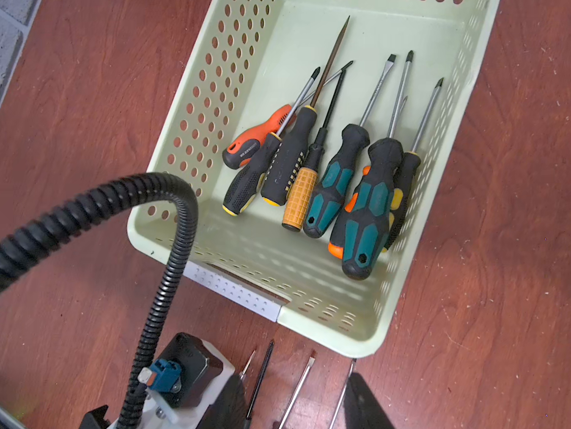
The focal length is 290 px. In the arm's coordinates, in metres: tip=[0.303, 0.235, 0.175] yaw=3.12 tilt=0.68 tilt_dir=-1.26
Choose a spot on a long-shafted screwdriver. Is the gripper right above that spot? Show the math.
Long-shafted screwdriver: pixel (329, 192)
Where the gripper would land: (337, 344)
Gap right in the picture ≈ -0.012 m
Gap up in the picture ≈ 0.108 m
Picture right, in the arm's axes = (cos(yaw), sin(yaw)) = (cos(3.12), sin(3.12)) = (-1.000, 0.022)
Picture up, in the arm's axes = (-sin(yaw), cos(yaw)) = (-0.022, -1.000)
Move = gap right · picture right + gap up · picture up = -0.012 · (-1.000, 0.022) + 0.108 · (-0.022, -1.000) = (0.010, -0.108) m
Target = tip + move = (0.303, 0.235) + (0.010, -0.108) = (0.313, 0.127) m
Length of the move = √(0.010² + (-0.108)²) = 0.108 m
Lined up (within 0.02 m)? 0.108 ≥ 0.02, so no
